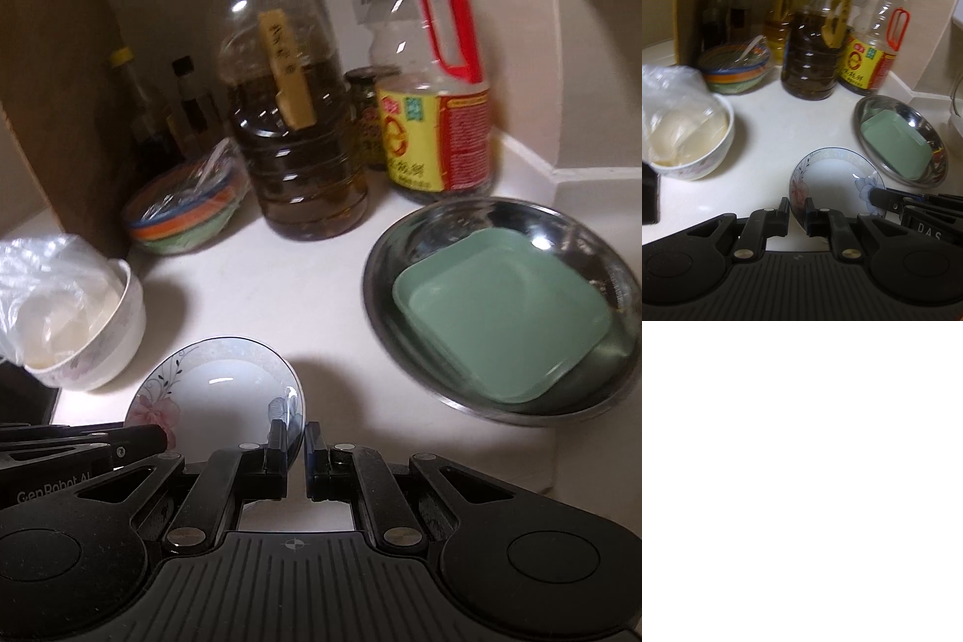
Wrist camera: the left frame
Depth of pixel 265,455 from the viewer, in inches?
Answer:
3.8 inches
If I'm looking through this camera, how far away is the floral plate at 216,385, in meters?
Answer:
0.179 meters
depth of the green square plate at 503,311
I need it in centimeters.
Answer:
24.0 centimeters
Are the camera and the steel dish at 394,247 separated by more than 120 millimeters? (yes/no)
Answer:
yes
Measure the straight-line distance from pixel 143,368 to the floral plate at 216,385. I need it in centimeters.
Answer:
14.1 centimeters
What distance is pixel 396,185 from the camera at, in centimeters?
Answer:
36.2 centimeters
